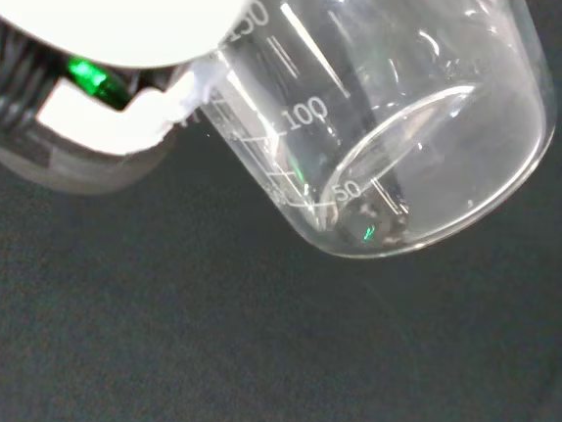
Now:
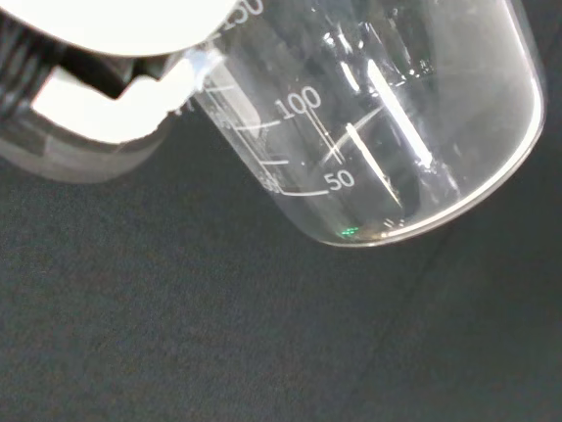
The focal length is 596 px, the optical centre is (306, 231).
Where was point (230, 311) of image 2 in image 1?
[291, 408]
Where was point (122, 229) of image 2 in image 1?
[173, 301]
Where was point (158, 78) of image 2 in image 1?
[163, 90]
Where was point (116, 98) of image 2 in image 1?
[121, 110]
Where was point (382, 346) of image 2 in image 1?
out of view
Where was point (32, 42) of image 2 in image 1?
[38, 54]
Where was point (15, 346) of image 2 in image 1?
out of view
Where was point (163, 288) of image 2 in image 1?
[214, 372]
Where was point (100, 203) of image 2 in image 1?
[152, 271]
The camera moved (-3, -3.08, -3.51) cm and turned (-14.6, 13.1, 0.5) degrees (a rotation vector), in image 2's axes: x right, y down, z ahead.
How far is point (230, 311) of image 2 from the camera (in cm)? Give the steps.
Same point in image 1: (291, 408)
Lens distortion: small
Corrected for the turn = (291, 408) rotated by (14.6, -13.1, -0.5) degrees = (155, 254)
Parallax in x = 155 - 230 = -75 px
Pixels from centre = 155 - 306 = -151 px
Depth = (focal length * move right - pixels from centre * move ahead) / parallax = (596 * (-3) - (-151) * (-3.51)) / (-75) = (-1788 - 530.01) / (-75) = -2318.01 / (-75) = 30.9 cm
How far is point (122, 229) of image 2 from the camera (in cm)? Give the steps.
Same point in image 1: (173, 301)
Lens distortion: small
Corrected for the turn = (173, 301) rotated by (14.6, -13.1, -0.5) degrees = (18, 149)
Parallax in x = 18 - 122 = -104 px
Pixels from centre = 18 - 306 = -288 px
Depth = (focal length * move right - pixels from centre * move ahead) / parallax = (596 * (-3) - (-288) * (-3.51)) / (-104) = (-1788 - 1010.88) / (-104) = -2798.88 / (-104) = 26.9 cm
